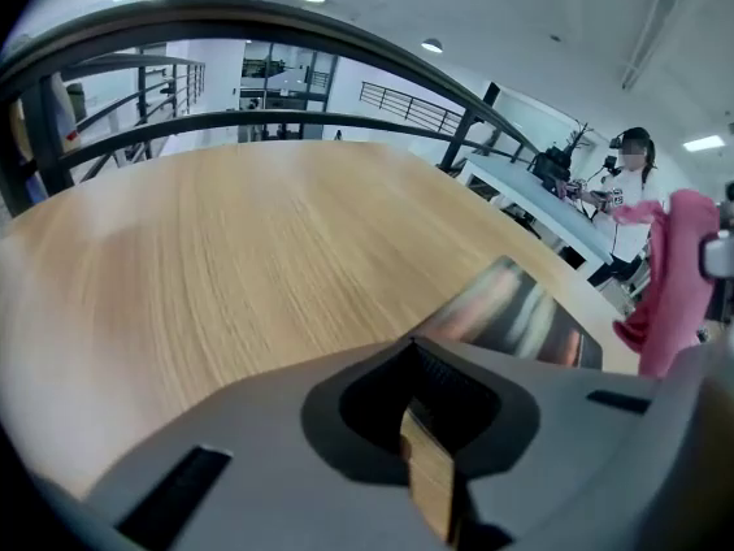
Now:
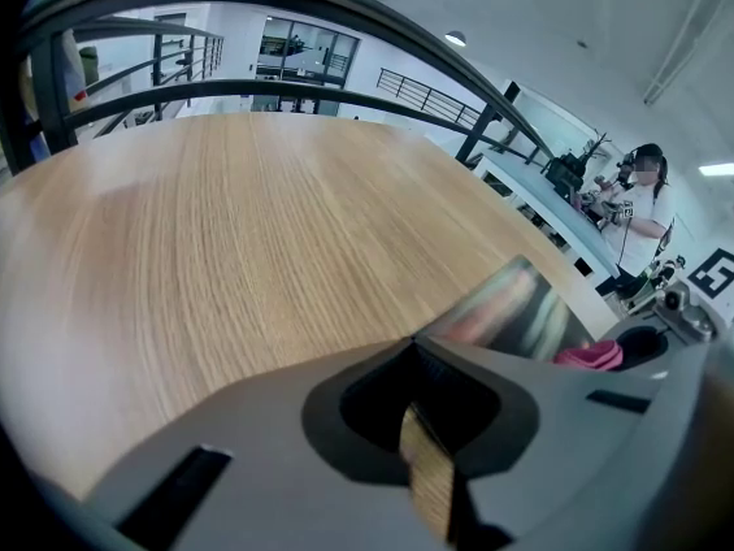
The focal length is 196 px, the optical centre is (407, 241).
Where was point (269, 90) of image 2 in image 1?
[254, 119]
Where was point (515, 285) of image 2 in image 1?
[497, 284]
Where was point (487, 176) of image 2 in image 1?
[473, 179]
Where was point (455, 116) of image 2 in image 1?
[439, 122]
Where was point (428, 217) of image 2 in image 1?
[410, 230]
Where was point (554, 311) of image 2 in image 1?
[539, 306]
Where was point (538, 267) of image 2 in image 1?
[522, 265]
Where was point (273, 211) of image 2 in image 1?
[268, 239]
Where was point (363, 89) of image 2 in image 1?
[345, 106]
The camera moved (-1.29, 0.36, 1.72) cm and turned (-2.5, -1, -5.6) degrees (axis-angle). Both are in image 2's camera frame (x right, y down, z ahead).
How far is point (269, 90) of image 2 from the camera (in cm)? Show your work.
Same point in image 1: (254, 119)
Lens distortion: too large to triangulate
Depth by eye ≈ 30.2 cm
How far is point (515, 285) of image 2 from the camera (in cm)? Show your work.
Same point in image 1: (497, 284)
Lens distortion: too large to triangulate
Depth by eye ≈ 19.6 cm
